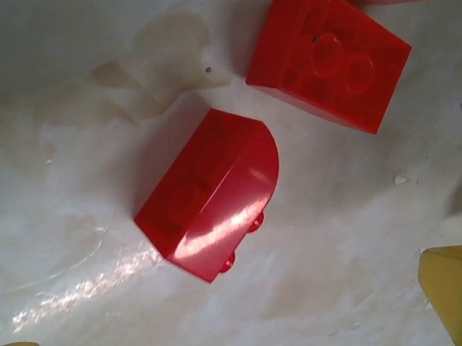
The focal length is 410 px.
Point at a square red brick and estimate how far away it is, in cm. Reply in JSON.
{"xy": [329, 56], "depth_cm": 12.7}
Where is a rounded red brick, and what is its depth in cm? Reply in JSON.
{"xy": [210, 195], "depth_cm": 11.3}
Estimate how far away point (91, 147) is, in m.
0.124
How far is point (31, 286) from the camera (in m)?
0.131
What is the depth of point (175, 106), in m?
0.132
